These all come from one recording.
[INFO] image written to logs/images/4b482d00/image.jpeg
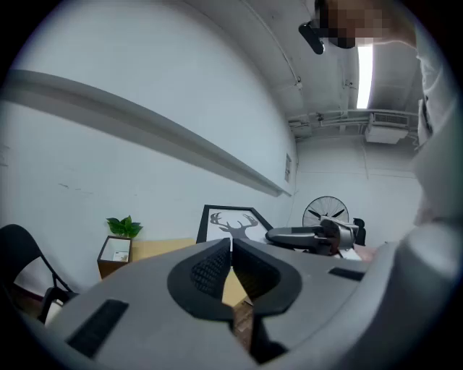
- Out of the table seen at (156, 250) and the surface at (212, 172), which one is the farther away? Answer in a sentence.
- Between the table seen at (156, 250) and the surface at (212, 172), the more distant from the lens is the surface at (212, 172).
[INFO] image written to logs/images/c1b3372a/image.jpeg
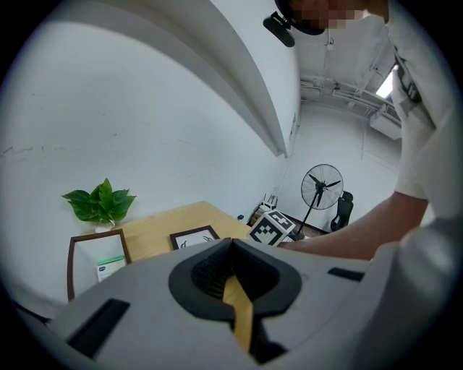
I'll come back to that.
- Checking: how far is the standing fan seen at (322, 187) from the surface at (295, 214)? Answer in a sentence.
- The vector from the standing fan seen at (322, 187) to the surface at (295, 214) has a length of 1.123 m.
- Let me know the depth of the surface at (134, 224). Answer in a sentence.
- The surface at (134, 224) lies at roughly 0.305 m from the camera.
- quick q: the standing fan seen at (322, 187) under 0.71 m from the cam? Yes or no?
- no
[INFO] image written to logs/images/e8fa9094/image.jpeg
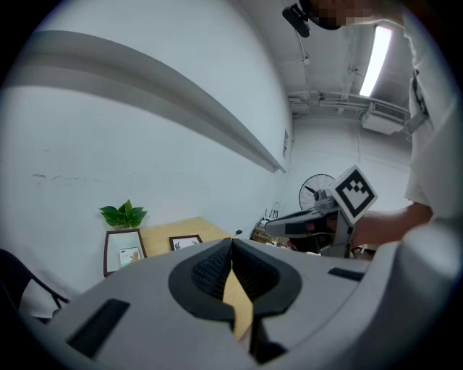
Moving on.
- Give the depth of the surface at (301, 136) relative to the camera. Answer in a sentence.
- The distance between the lens and the surface at (301, 136) is 2.514 m.
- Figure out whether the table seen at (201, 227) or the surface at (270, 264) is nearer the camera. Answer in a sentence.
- In the depth comparison of the surface at (270, 264) and the table seen at (201, 227), the closer one is the surface at (270, 264).
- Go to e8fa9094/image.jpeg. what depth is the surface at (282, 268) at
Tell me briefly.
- The camera depth at the surface at (282, 268) is 0.055 m.
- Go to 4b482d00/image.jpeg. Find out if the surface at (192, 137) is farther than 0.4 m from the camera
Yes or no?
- yes
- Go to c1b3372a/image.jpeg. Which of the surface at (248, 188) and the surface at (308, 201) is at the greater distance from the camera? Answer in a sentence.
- Looking at the surface at (248, 188) and the surface at (308, 201), the one further back is the surface at (308, 201).
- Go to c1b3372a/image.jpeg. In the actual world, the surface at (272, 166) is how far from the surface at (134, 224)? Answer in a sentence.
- The segment joining the surface at (272, 166) and the surface at (134, 224) has a length of 2.070 m.
